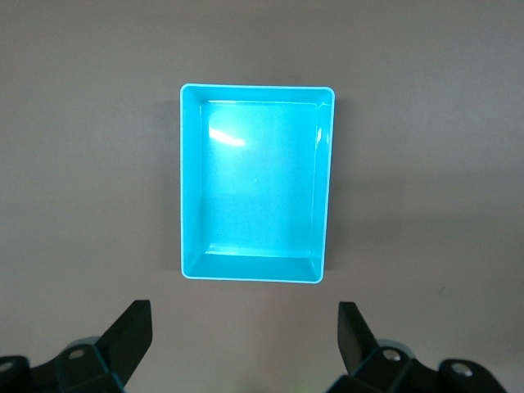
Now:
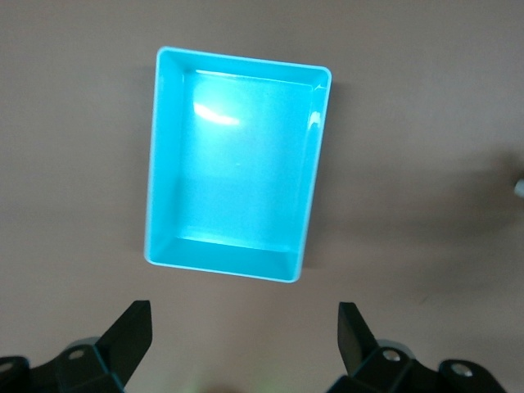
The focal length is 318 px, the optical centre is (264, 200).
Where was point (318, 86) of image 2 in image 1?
[323, 103]
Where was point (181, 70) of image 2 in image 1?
[198, 101]
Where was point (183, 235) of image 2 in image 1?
[211, 250]
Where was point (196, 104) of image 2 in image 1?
[213, 130]
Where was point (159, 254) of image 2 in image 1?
[192, 269]
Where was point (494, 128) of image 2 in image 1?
[488, 125]
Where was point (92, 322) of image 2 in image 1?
hidden
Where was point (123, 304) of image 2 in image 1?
[159, 322]
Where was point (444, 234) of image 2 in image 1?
[454, 227]
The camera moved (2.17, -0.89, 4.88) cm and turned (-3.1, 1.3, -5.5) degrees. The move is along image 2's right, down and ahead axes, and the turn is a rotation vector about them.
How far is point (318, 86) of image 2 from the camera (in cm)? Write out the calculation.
In image 1: (323, 103)
Lens distortion: small
Corrected for the turn = (323, 103) rotated by (3.1, -1.3, 5.5) degrees = (327, 90)
Shift in x = 327 − 318 = 9 px, too small to triangulate
Depth ≈ 49.2 cm
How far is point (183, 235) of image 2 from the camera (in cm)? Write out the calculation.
In image 1: (211, 250)
Lens distortion: small
Corrected for the turn = (211, 250) rotated by (3.1, -1.3, 5.5) degrees = (200, 227)
Shift in x = 200 − 183 = 17 px
Pixels from centre = 200 − 264 = -64 px
Depth = (focal length × move right − pixels from centre × move ahead) / shift = (318 × 2.17 − (-64) × 4.88) / 17 = (690.06 − (-312.32)) / 17 = 1002.38 / 17 = 59.0 cm
